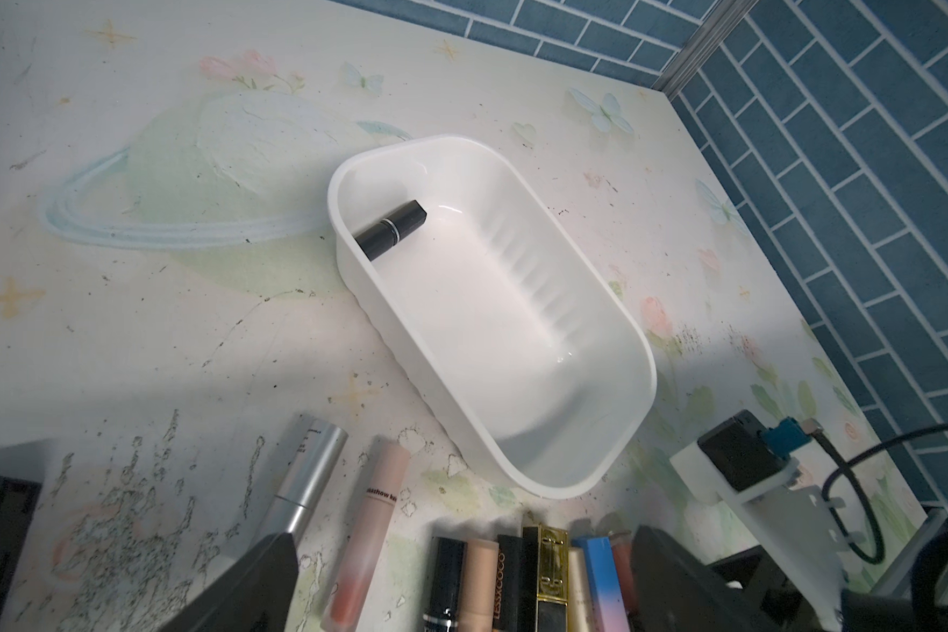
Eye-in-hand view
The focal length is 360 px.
required vertical TCP shift to the pale pink gloss tube, wrist frame (inches; positive means up): -4
the pale pink gloss tube approach-axis distance ahead of gripper (inches): 3
lateral correction for the pale pink gloss tube (inches; count right as positive): -2
